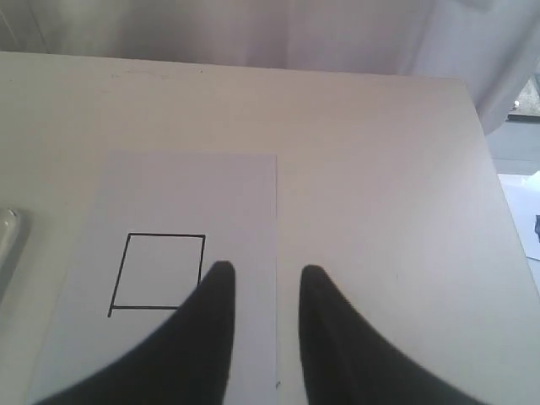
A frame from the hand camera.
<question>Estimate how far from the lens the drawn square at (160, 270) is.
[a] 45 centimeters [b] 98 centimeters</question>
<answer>a</answer>
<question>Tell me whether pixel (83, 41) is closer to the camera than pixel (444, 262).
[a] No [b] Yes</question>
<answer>a</answer>
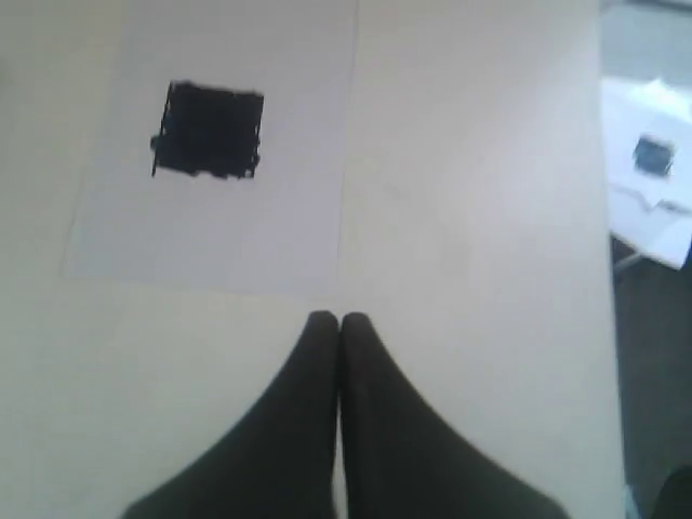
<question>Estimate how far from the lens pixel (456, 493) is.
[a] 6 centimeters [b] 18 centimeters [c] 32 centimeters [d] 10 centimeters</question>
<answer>a</answer>
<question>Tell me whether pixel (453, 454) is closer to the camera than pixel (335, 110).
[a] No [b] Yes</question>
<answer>b</answer>
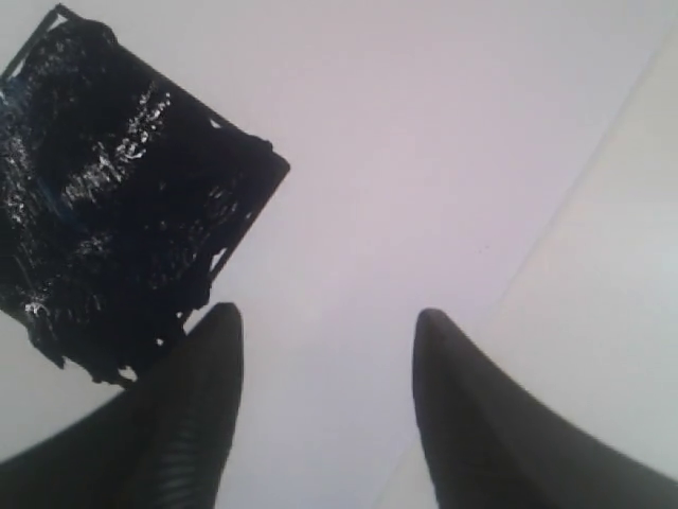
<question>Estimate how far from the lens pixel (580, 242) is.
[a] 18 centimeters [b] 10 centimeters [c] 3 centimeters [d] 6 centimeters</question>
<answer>a</answer>
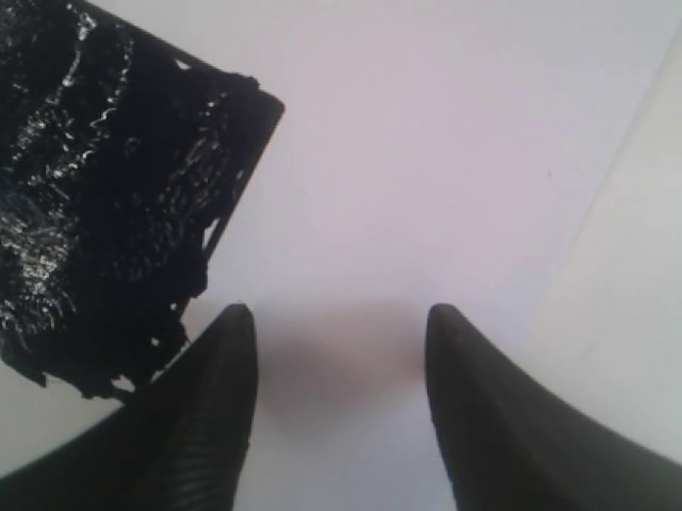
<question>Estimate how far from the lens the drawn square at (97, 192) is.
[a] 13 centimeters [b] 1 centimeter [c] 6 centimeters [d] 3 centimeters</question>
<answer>a</answer>
